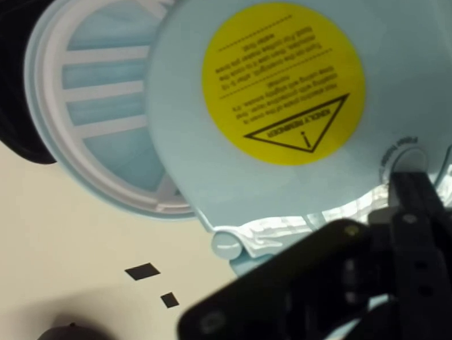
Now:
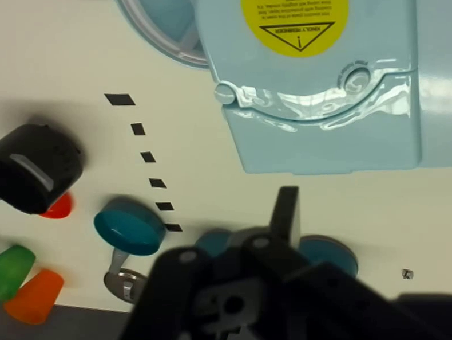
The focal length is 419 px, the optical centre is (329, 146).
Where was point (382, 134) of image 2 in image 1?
out of view
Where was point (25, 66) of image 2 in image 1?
[38, 264]
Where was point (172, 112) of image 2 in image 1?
[201, 270]
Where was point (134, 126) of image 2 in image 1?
[164, 298]
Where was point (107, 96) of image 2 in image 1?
[128, 272]
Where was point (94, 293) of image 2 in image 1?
out of view
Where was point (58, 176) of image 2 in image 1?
out of view
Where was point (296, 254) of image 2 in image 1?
on the gripper
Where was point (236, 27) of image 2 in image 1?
[212, 147]
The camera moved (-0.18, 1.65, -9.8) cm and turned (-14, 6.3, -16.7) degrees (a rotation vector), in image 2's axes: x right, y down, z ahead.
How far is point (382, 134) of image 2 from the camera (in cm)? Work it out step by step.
Match in image 1: out of view, so can't triangulate
Depth ~ 29.3 cm
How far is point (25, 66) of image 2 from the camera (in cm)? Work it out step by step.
Match in image 1: (38, 264)
Lens distortion: small
Without the rotation = (38, 264) rotated by (14, -6.3, 16.7) degrees = (-40, 65)
Disparity in x = -40 - 25 = -65 px
Pixels from centre = -40 - 329 = -369 px
Depth = (focal length * move right - pixels from centre * move ahead) / disparity = (419 * (-0.18) - (-369) * (-9.8)) / (-65) = (-75.42 - 3616.2) / (-65) = -3691.62 / (-65) = 56.8 cm
